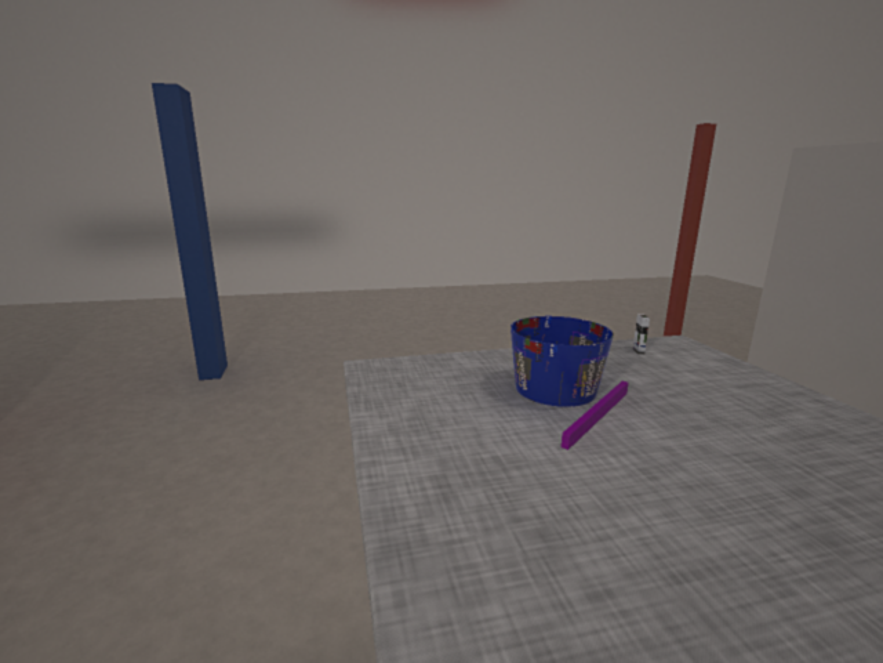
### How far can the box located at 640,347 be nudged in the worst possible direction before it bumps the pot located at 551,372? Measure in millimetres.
152

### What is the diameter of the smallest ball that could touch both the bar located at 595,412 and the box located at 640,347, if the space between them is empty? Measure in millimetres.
167

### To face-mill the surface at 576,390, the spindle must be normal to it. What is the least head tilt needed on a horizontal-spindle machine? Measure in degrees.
8

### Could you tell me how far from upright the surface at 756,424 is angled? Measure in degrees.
90

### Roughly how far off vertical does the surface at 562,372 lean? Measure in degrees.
8

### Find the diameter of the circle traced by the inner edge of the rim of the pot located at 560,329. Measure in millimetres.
125

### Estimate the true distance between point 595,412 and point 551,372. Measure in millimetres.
68

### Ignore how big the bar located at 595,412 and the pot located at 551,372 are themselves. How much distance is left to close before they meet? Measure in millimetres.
15

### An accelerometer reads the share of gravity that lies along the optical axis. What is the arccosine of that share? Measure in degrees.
73

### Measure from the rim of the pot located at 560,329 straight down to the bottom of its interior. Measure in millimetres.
81

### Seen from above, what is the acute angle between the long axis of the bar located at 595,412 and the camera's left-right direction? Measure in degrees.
51

